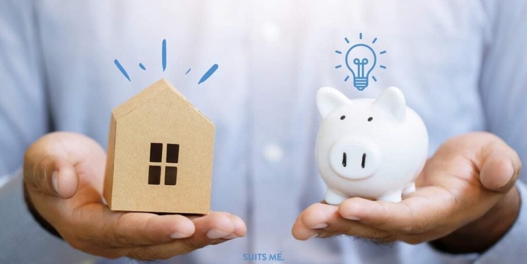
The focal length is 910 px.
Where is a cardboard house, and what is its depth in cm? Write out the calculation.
Location: (159, 154)
Opposite edges: (158, 81), (159, 212)
Size in the image = √((159 - 158)² + (212 - 81)²) = 131 px
Real size ≈ 10.1 cm
Depth = focal length · real size / size in the image = 910 · 10.1 / 131 = 70.2 cm
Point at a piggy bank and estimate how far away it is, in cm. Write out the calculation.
Location: (369, 145)
Opposite edges: (317, 96), (414, 188)
Size in the image = √((414 - 317)² + (188 - 96)²) = 134 px
Real size ≈ 10.2 cm
Depth = focal length · real size / size in the image = 910 · 10.2 / 134 = 69.3 cm
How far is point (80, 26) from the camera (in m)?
0.868
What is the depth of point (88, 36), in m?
0.868
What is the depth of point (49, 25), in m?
0.872
